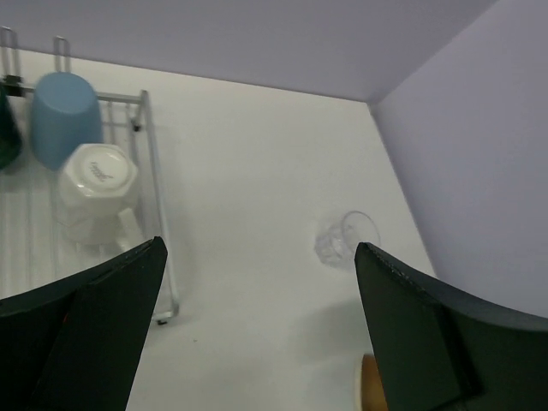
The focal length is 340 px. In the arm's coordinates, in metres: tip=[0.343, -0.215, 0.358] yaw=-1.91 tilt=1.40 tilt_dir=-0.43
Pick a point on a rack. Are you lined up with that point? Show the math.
Rack: at (37, 254)
Going straight down, the gripper lands at: (130, 334)
Error right in the picture ≈ -0.123 m
Error up in the picture ≈ 0.079 m
Picture right, in the arm's axes = (cos(yaw), sin(yaw)) = (cos(-1.91), sin(-1.91)) = (-0.333, -0.943)
Picture up, in the arm's axes = (-sin(yaw), cos(yaw)) = (0.943, -0.333)
Move = error right × picture right + error up × picture up = -0.123 × (-0.333, -0.943) + 0.079 × (0.943, -0.333) = (0.115, 0.090) m
Target = tip + move = (0.343, -0.215) + (0.115, 0.090) = (0.458, -0.125) m
Length of the move = √(0.115² + 0.090²) = 0.146 m
Lined up (within 0.02 m)? 0.146 ≥ 0.02, so no
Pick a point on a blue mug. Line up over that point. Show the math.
Blue mug: at (65, 111)
Going straight down, the gripper lands at: (130, 334)
Error right in the picture ≈ -0.124 m
Error up in the picture ≈ 0.179 m
Picture right, in the arm's axes = (cos(yaw), sin(yaw)) = (cos(-1.91), sin(-1.91)) = (-0.333, -0.943)
Picture up, in the arm's axes = (-sin(yaw), cos(yaw)) = (0.943, -0.333)
Move = error right × picture right + error up × picture up = -0.124 × (-0.333, -0.943) + 0.179 × (0.943, -0.333) = (0.210, 0.057) m
Target = tip + move = (0.343, -0.215) + (0.210, 0.057) = (0.553, -0.158) m
Length of the move = √(0.210² + 0.057²) = 0.218 m
Lined up before the move (within 0.02 m)? 0.218 ≥ 0.02, so no
